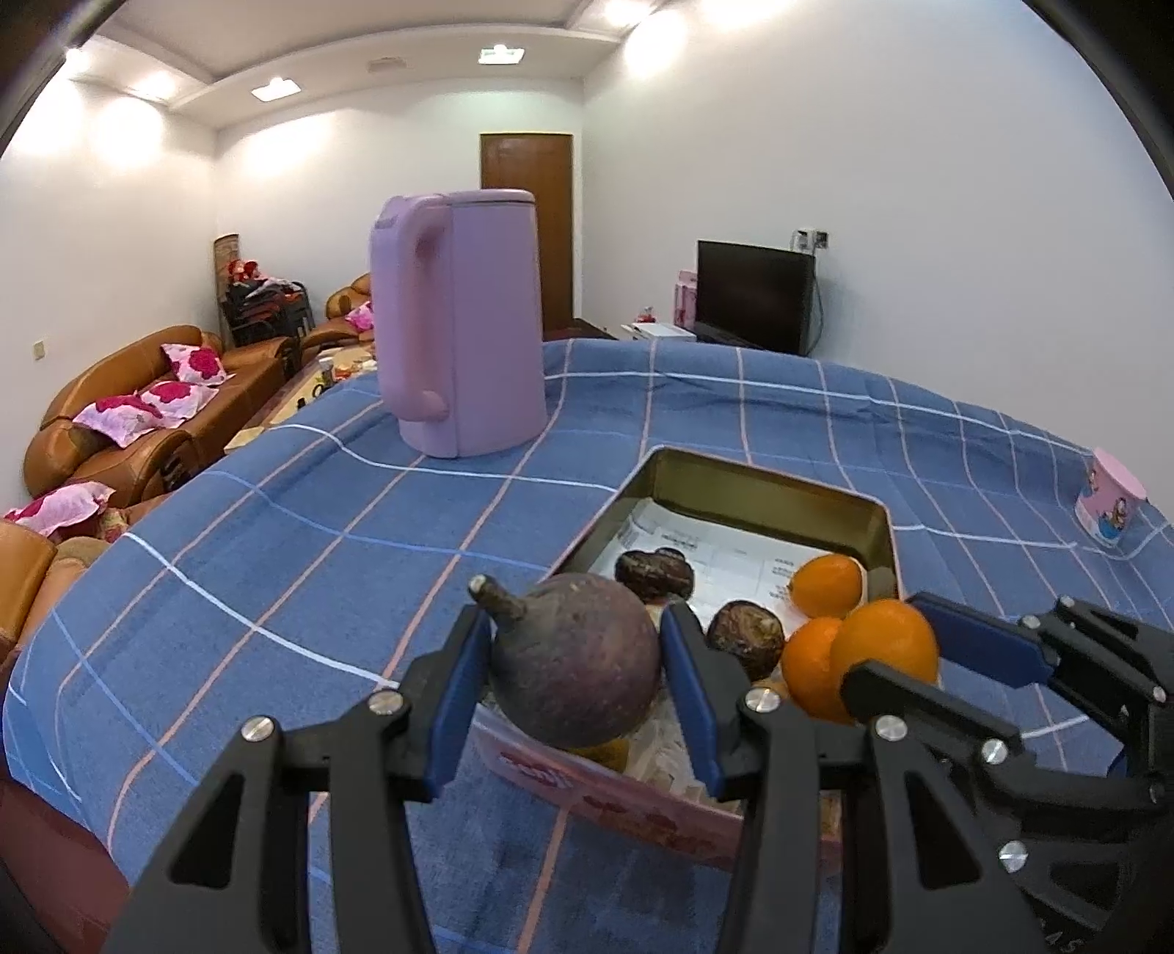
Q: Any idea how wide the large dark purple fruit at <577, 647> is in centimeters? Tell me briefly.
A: The width across the large dark purple fruit at <577, 647> works out to 4.2 cm.
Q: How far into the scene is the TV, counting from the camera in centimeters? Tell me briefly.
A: The range from the camera to the TV is 162.5 cm.
